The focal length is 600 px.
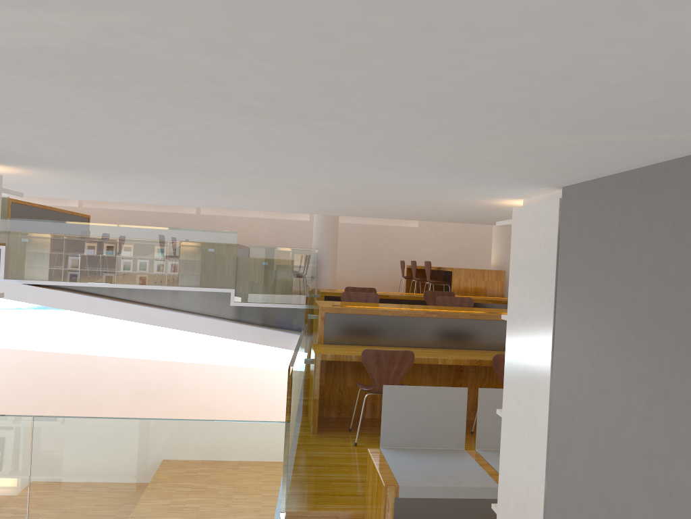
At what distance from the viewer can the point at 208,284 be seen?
7.92 meters

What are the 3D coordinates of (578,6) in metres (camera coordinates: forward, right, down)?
(0.53, 0.21, -0.23)

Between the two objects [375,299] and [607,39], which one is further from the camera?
[375,299]

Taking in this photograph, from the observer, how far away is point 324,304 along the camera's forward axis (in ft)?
17.5

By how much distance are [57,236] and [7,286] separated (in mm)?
840

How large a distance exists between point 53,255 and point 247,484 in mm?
5716

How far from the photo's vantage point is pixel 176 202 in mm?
2871

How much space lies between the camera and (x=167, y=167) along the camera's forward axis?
66.6 inches

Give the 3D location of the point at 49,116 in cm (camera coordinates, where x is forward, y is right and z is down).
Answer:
(111, -55, -26)

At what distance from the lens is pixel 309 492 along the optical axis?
3.36 metres

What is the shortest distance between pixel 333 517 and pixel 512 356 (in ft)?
5.48

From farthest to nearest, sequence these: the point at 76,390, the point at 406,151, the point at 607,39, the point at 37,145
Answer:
the point at 76,390
the point at 37,145
the point at 406,151
the point at 607,39

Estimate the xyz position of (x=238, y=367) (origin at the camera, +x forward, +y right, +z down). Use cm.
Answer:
(1170, -209, 210)

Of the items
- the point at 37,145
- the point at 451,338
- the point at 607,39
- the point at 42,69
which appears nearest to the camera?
the point at 607,39

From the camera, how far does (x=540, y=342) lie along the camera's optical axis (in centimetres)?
176

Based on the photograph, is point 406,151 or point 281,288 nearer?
point 406,151

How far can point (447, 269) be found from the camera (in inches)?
342

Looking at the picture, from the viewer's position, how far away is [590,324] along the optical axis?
1484mm

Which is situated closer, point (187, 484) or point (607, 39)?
point (607, 39)

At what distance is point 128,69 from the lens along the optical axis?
79 cm

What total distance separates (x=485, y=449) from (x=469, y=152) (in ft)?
7.80

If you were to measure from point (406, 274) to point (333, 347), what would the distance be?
22.3 feet

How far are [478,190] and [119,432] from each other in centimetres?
212
